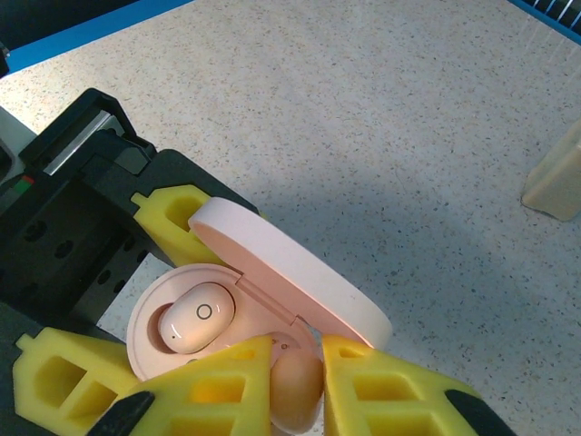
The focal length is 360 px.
> Which way does the pink earbud at pixel (202, 312) travel if it's shoved outward, away from the photo's middle, left or right? Answer in JSON.
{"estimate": "left"}
> Is the pink earbud at pixel (202, 312)'s pixel x-coordinate greater than half the image width? Answer in JSON.
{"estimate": "no"}
